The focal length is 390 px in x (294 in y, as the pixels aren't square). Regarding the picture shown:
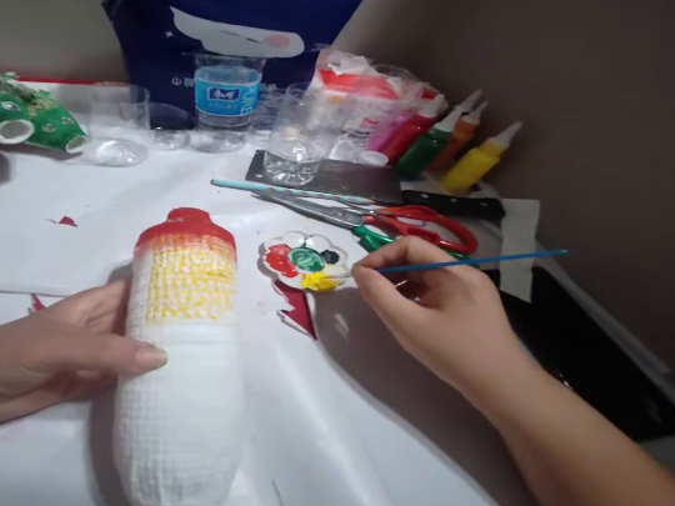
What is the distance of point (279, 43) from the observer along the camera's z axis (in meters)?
0.34

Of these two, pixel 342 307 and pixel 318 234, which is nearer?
pixel 342 307

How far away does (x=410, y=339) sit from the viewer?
26.2 centimetres

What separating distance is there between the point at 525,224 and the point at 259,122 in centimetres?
31.4

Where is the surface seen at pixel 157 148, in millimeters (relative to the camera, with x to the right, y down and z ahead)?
(-201, -155, 398)

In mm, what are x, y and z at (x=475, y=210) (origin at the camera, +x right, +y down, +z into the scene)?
(142, -63, 465)

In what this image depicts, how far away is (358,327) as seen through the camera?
0.33 meters

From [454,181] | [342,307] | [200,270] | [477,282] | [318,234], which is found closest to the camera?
[200,270]

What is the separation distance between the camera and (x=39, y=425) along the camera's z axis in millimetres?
211

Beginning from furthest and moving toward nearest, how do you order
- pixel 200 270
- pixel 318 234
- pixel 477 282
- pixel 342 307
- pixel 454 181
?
1. pixel 454 181
2. pixel 318 234
3. pixel 342 307
4. pixel 477 282
5. pixel 200 270

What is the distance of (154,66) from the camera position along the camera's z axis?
13.71 inches

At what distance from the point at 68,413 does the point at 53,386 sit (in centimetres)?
3.3

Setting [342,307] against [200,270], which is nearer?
[200,270]

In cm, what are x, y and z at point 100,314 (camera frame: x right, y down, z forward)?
(-13.7, 5.1, 21.6)

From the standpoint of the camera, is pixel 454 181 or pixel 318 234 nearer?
pixel 318 234

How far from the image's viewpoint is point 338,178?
0.46 metres

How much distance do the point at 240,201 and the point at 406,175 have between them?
0.22m

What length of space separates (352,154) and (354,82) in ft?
0.37

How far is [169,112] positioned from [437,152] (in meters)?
0.32

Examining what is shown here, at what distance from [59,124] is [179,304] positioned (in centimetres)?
28.5

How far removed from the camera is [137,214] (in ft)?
1.07

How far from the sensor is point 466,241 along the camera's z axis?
1.448ft

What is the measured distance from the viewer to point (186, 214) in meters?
0.25
